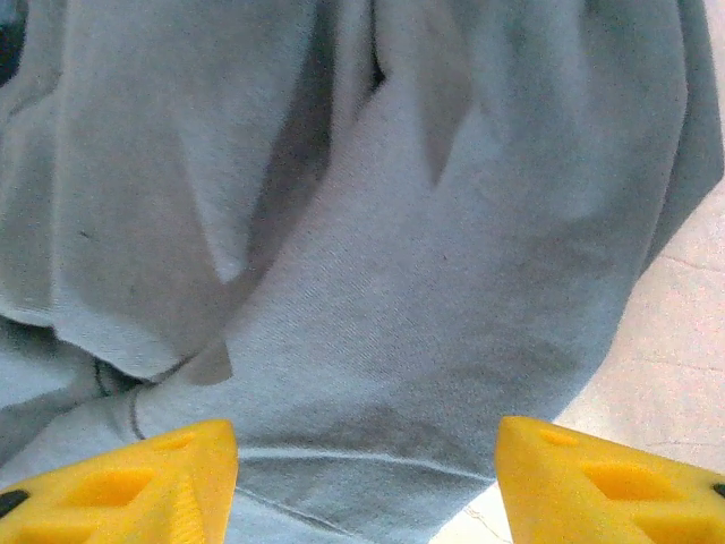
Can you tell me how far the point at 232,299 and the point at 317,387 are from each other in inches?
1.40

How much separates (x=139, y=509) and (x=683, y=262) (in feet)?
0.55

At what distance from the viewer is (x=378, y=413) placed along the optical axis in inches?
5.28

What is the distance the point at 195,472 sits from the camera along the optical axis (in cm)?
7.3

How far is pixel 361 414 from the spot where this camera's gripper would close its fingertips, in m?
0.04

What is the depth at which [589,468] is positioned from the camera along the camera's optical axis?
0.227 ft

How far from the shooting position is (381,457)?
0.14m

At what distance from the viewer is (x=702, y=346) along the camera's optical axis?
14.4 cm

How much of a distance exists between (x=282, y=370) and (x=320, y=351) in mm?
12

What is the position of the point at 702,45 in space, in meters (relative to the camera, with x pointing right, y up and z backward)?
(0.100, 0.066, -0.128)

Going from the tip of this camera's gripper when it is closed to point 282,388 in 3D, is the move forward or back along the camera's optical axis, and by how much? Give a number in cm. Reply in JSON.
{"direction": "forward", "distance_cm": 3.5}

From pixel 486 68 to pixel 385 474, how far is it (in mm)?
126

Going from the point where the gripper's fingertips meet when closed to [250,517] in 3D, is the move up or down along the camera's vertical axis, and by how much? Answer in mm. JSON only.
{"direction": "down", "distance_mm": 44}

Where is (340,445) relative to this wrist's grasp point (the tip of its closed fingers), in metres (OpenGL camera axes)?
(-0.007, -0.017, -0.041)

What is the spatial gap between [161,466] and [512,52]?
0.436 ft

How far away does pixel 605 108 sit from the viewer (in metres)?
0.13

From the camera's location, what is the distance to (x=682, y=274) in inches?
5.74

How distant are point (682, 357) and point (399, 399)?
0.315 feet

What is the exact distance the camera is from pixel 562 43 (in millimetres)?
124

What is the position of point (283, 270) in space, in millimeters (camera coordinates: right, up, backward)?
(-19, 1, -118)

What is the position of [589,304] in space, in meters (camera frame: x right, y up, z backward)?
(0.070, -0.009, -0.134)

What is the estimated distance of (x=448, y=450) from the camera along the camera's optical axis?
0.14 m
